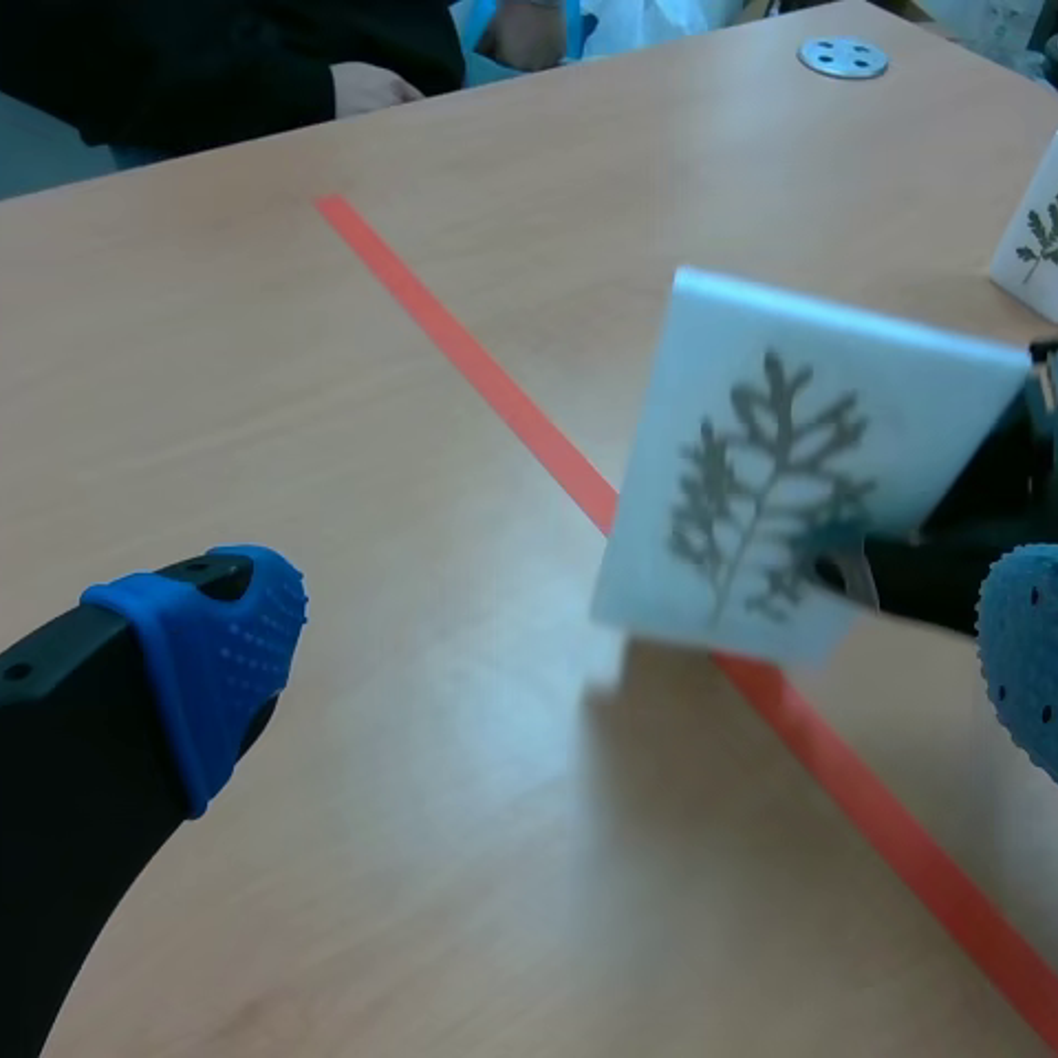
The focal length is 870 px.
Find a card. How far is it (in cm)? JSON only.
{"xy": [810, 424], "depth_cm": 24.3}
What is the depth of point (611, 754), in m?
0.323
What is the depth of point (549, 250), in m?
0.497
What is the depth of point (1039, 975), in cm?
28.4
